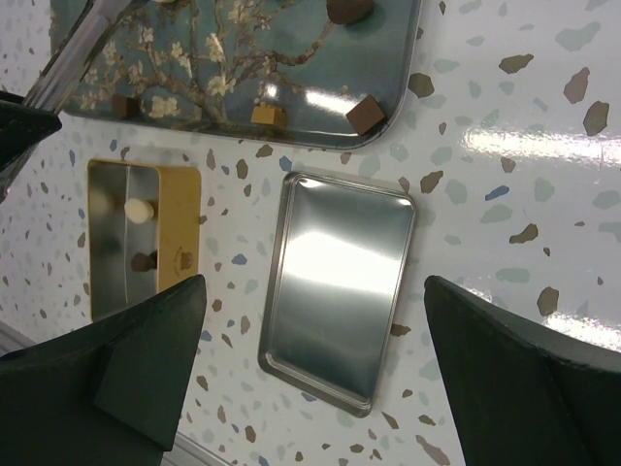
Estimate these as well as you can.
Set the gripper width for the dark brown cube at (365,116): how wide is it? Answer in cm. Around 2.3 cm.
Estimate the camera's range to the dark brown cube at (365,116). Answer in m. Around 0.278 m.
